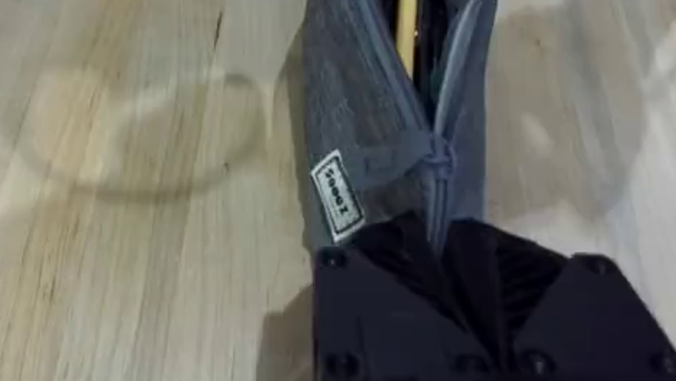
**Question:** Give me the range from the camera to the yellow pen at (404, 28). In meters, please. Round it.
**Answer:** 0.25m

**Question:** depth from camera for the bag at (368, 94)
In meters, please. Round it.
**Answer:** 0.21m

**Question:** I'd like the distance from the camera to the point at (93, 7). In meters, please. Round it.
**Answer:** 0.30m

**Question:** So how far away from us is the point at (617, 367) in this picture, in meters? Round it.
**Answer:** 0.11m

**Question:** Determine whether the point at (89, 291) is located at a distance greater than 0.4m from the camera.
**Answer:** no

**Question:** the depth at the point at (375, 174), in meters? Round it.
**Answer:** 0.21m

